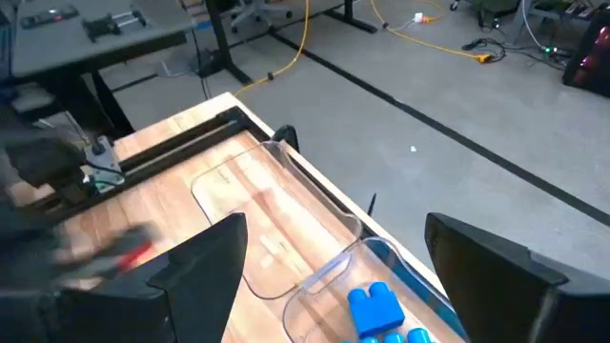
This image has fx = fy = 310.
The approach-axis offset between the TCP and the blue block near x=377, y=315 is 8.4in.
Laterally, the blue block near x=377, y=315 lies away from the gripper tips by 3.0in right.
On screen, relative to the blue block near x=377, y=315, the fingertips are higher.
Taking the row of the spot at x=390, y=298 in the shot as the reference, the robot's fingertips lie above it.
